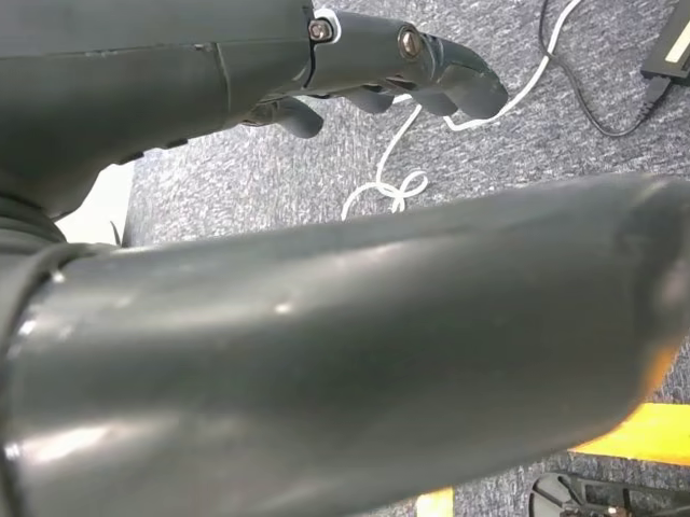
please estimate depth for the surface at (x=369, y=133)
A: 318.6 inches B: 145.6 inches C: 30.4 inches D: 66.5 inches
C
How far away does the surface at (x=422, y=126) sit from the point where this was shot?
A: 18.6 inches B: 27.7 inches
B
Estimate how far from the lens the surface at (x=198, y=153) is.
A: 20.1 inches B: 42.8 inches
B
How far is the surface at (x=680, y=411) located from the surface at (x=198, y=153)?
A: 22.9 inches B: 39.6 inches C: 68.6 inches D: 13.2 inches
B
Checking: how far is the surface at (x=496, y=167) from my camera right now?
A: 24.2 inches B: 45.4 inches
A
